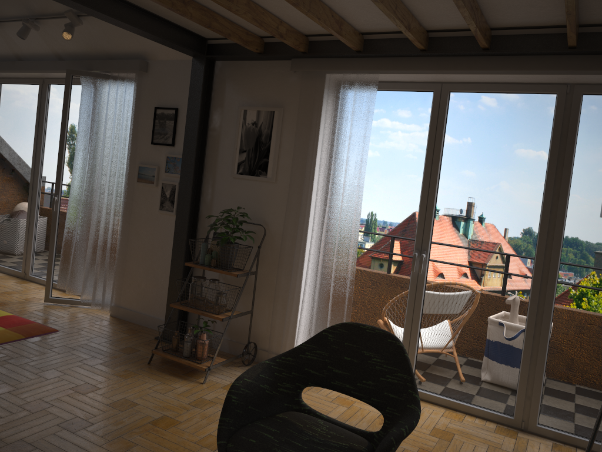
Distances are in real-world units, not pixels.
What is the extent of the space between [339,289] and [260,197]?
3.20 feet

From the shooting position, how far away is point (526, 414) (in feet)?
11.1

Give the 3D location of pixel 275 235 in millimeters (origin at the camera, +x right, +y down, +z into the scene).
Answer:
(-198, 247, 4043)

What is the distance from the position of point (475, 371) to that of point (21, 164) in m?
5.25

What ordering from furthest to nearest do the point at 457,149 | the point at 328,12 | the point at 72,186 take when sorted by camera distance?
the point at 72,186 → the point at 457,149 → the point at 328,12

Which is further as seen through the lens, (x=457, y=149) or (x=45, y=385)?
(x=457, y=149)

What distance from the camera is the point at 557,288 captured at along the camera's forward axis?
3.32 m

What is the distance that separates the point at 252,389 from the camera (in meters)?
2.17

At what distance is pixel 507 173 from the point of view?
137 inches

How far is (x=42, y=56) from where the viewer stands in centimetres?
534

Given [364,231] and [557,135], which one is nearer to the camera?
[557,135]

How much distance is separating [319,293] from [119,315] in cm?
214

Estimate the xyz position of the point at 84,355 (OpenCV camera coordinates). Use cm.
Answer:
(-158, 111, 381)

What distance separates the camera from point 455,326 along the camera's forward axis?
361 cm

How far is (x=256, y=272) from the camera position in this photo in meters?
3.97

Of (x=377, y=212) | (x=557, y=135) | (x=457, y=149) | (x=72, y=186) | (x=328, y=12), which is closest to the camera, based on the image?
(x=328, y=12)

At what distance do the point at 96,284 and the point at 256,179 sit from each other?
196 cm

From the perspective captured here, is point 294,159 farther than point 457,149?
Yes

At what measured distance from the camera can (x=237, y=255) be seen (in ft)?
13.8

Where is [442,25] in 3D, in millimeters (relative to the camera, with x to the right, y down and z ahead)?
(876, -1098, 3212)

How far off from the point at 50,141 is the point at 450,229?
4.42m

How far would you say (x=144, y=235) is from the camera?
15.4ft

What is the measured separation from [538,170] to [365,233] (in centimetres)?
127
